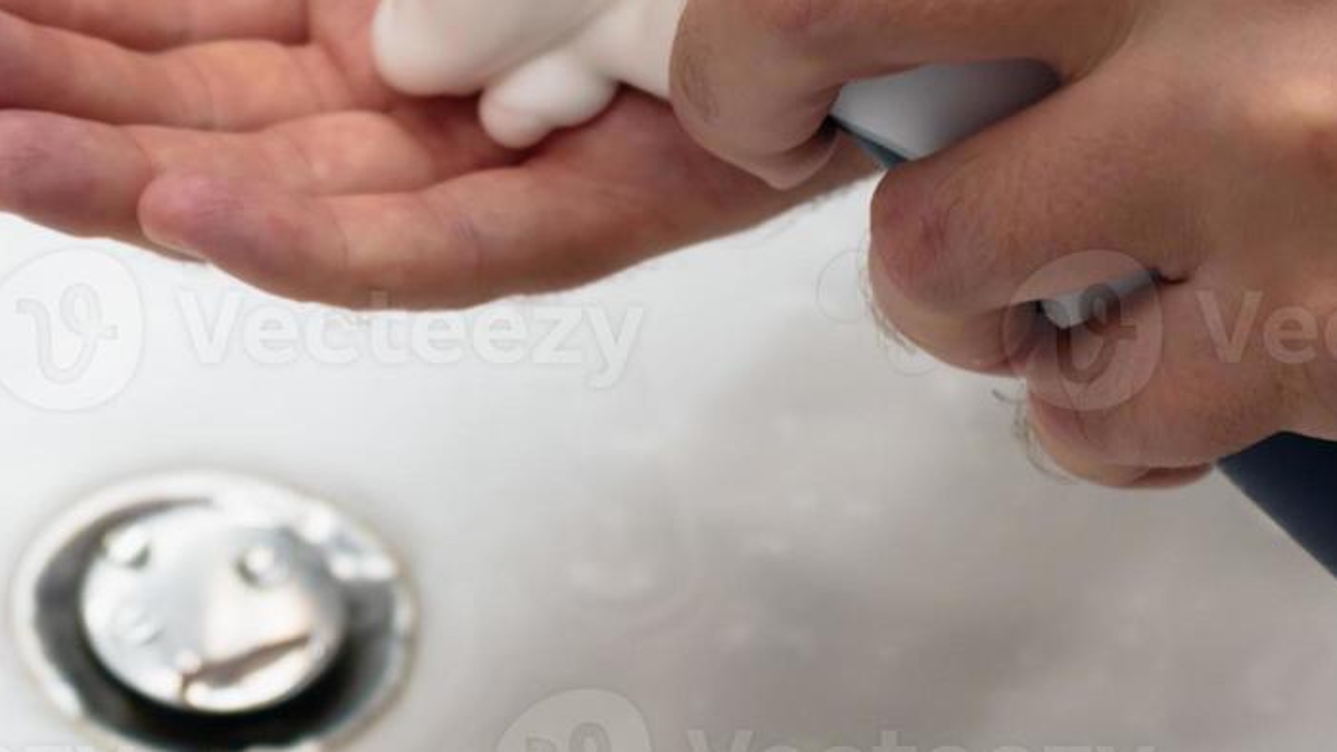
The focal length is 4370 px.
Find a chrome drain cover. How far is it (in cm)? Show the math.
Location: (217, 620)
Edges: (20, 593), (407, 645)
Apparent size = sqrt((407 - 20)^2 + (645 - 593)^2) = 390 px
Actual size: about 6.4 cm
Distance = focal length * actual size / apparent size = 4370 * 6.4 / 390 = 71.7 cm
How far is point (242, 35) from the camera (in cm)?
71.4
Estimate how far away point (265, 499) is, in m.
0.734
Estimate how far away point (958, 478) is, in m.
0.738
